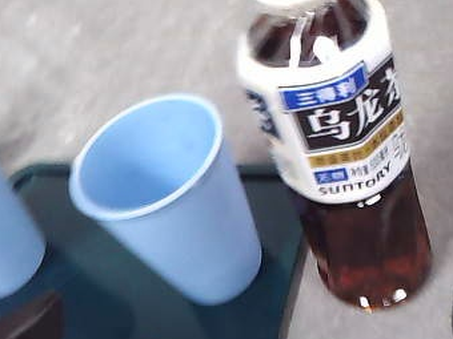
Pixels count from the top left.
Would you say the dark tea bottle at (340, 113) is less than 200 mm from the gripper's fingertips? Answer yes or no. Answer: Yes.
